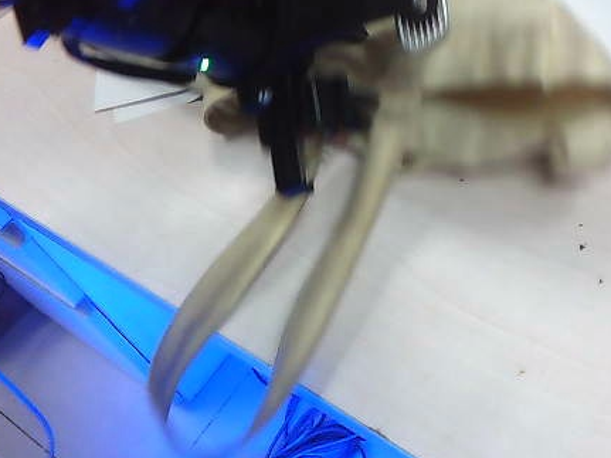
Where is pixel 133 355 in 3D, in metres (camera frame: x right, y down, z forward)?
(-0.270, 0.200, 1.041)

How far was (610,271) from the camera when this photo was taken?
343mm

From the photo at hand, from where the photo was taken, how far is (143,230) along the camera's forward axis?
42.4 centimetres

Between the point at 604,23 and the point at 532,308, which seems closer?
the point at 532,308

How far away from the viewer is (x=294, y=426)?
1106 mm

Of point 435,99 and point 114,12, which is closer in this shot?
point 114,12

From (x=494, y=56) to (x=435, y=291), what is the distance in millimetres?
131

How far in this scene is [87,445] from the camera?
119.2 cm

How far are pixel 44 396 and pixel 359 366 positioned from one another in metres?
1.093

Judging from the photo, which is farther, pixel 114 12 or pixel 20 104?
pixel 20 104

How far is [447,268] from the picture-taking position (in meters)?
0.364

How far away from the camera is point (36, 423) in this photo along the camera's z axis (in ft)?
4.051

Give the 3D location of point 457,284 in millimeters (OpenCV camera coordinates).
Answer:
(85, 31, 357)

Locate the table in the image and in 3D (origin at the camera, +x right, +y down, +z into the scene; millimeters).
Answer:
[573,331], at (140, 53, 328)

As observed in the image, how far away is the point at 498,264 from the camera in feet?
1.180

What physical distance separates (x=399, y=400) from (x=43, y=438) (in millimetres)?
1071

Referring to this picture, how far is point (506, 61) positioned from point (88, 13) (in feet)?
0.681

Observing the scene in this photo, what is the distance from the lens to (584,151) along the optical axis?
346 mm
